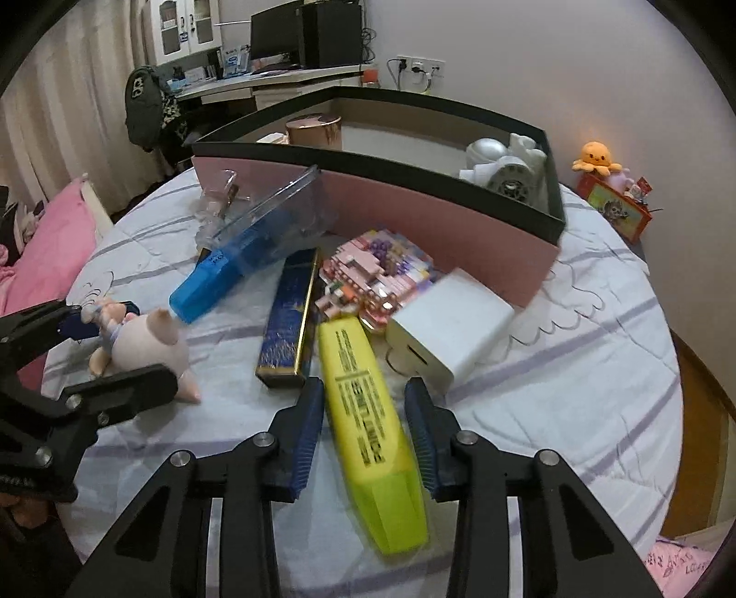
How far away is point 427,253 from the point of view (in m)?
0.16

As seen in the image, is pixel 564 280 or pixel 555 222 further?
pixel 564 280

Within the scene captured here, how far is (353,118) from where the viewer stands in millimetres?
319

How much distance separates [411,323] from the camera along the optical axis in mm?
119

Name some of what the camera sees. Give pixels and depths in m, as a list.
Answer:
- bead bricks [377, 272]: 0.133 m
- dark blue carton [288, 318]: 0.128 m
- white box [453, 318]: 0.120 m
- yellow highlighter [373, 437]: 0.095 m

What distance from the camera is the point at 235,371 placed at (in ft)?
0.41

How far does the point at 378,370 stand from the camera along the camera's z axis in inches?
4.54

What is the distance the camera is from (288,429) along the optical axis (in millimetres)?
82

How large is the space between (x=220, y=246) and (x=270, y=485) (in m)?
0.11

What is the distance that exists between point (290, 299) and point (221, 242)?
0.04m

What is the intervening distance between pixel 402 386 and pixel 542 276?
93 millimetres

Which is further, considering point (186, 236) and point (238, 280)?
point (186, 236)

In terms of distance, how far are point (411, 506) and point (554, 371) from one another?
99 millimetres

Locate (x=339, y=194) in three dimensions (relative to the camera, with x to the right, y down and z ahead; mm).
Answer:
(-13, -70, 155)

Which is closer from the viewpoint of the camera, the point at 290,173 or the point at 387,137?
the point at 290,173

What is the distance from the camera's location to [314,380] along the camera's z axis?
0.11m

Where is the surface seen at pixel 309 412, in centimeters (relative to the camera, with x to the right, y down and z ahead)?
(-1.8, 3.3, 9.2)

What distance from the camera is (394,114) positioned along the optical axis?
294 mm
